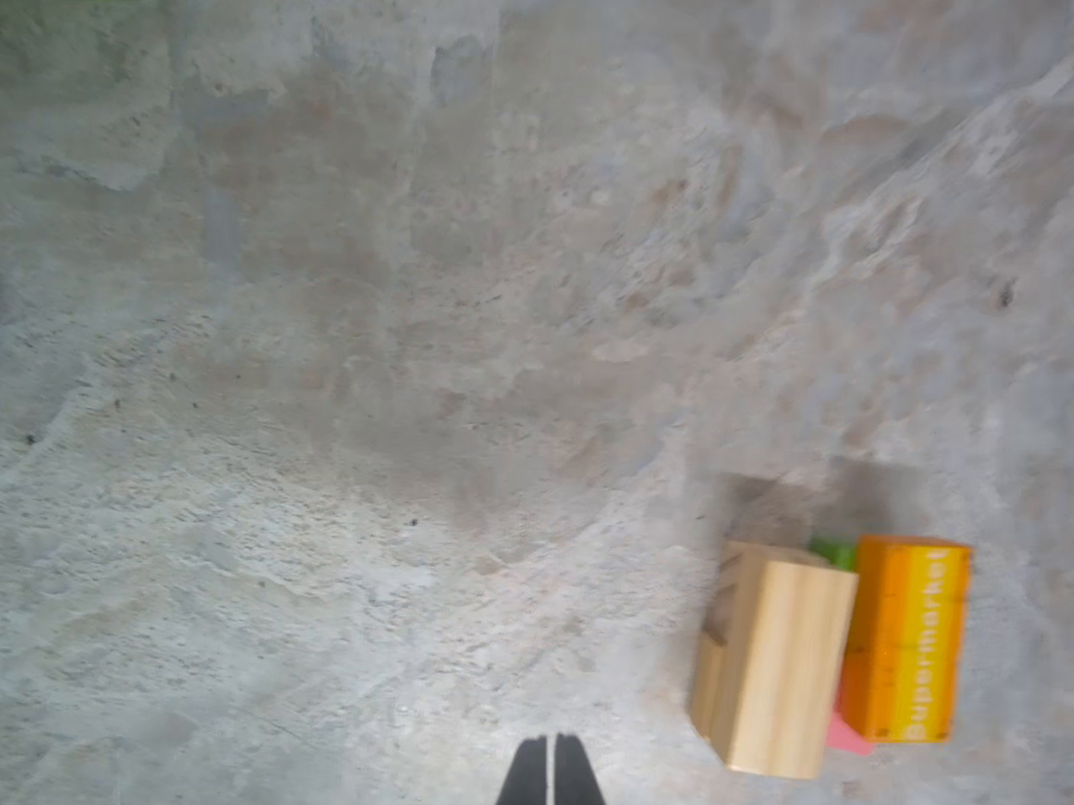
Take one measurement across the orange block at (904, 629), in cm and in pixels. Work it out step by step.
Real size ≈ 5.8 cm
Edges: (891, 742), (916, 537)
Apparent size = √((916 - 891)² + (742 - 537)²) = 207 px
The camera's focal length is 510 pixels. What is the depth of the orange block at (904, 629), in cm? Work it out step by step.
Distance = focal length × real size / apparent size = 510 × 5.8 / 207 = 14.3 cm
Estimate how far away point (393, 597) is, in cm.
16.4
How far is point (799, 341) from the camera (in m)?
0.173
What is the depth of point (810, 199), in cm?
17.0
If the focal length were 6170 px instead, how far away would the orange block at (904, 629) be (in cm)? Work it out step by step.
Distance = focal length × real size / apparent size = 6170 × 5.8 / 207 = 172.9 cm
